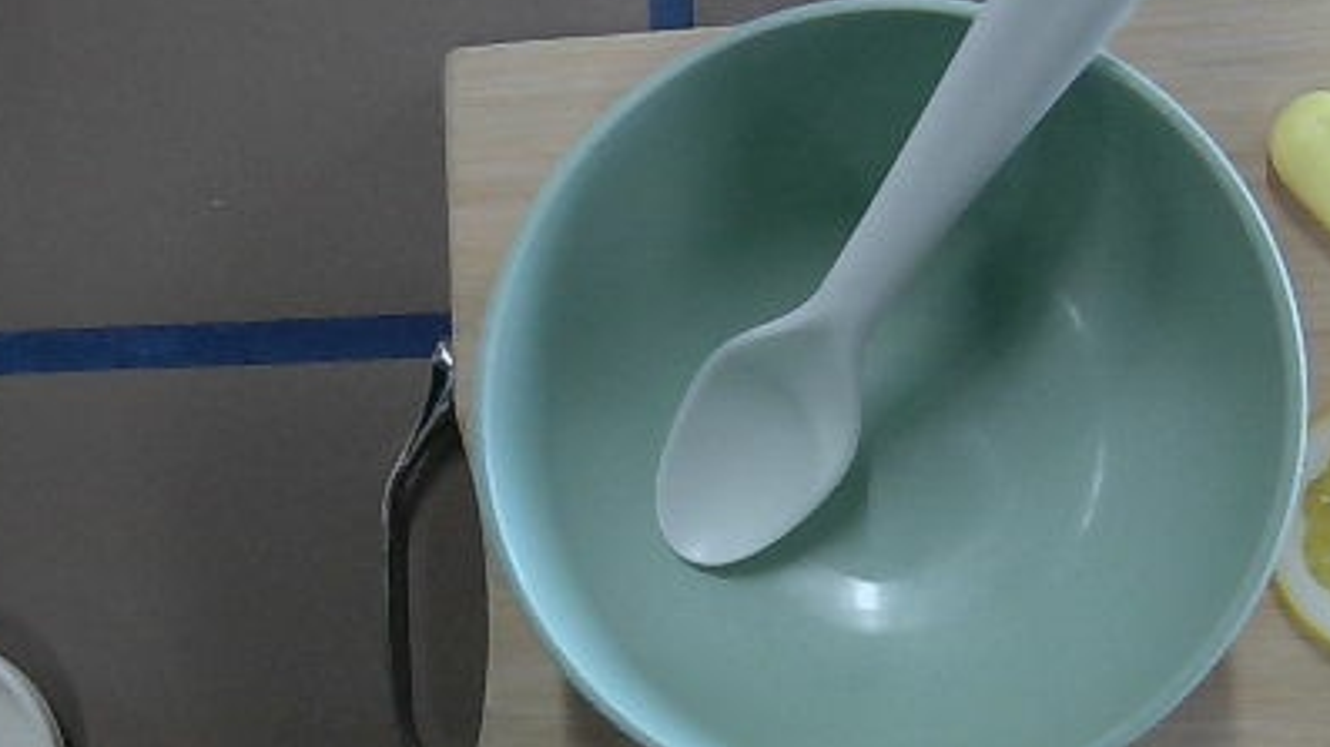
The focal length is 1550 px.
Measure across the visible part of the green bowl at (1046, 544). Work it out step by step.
Real span ≈ 13.5 cm
Edge pixels: (506, 271), (1273, 554)
Apparent span = sqrt((1273 - 506)^2 + (554 - 271)^2) = 818 px
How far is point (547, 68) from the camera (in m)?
0.34
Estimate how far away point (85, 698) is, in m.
0.36
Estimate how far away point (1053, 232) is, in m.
0.29
